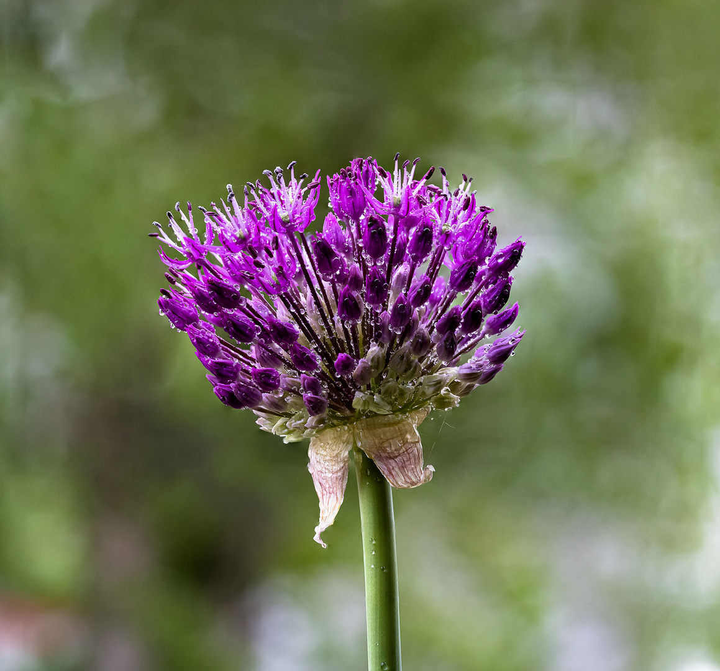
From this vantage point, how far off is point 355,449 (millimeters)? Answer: 185 mm
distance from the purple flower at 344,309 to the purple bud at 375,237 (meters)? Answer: 0.014 m
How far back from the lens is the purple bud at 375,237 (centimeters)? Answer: 18.2 cm
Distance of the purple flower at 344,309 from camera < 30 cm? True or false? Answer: true
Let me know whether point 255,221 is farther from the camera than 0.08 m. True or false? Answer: true
